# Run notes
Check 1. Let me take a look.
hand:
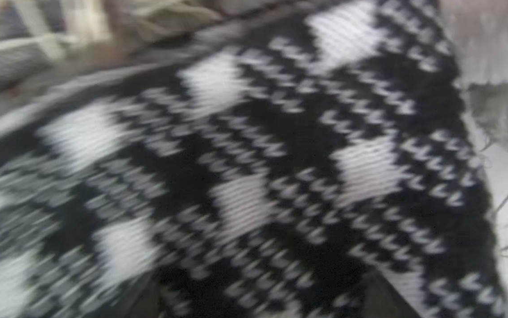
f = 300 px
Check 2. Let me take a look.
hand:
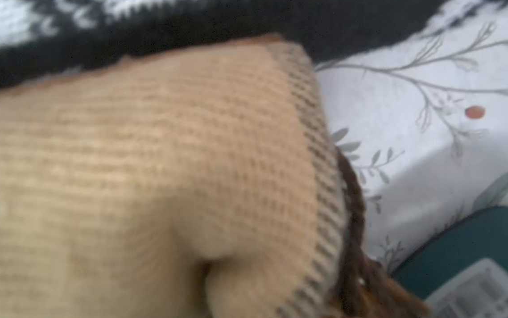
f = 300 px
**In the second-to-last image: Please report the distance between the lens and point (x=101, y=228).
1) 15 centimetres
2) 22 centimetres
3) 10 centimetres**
3) 10 centimetres

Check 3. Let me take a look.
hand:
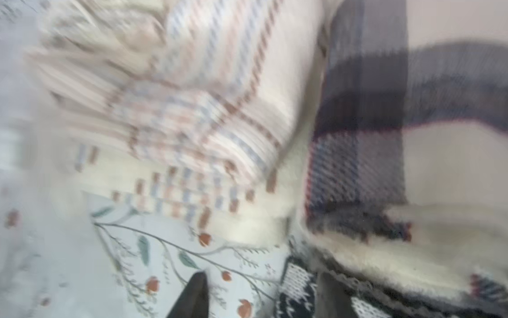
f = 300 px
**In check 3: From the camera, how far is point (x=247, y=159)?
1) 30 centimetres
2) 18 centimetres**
2) 18 centimetres

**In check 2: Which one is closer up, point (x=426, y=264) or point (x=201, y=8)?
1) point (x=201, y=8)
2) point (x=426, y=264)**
1) point (x=201, y=8)

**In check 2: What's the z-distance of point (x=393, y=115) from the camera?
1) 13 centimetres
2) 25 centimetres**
1) 13 centimetres

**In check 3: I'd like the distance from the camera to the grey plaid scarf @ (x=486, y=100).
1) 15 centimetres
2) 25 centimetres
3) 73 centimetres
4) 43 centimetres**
1) 15 centimetres

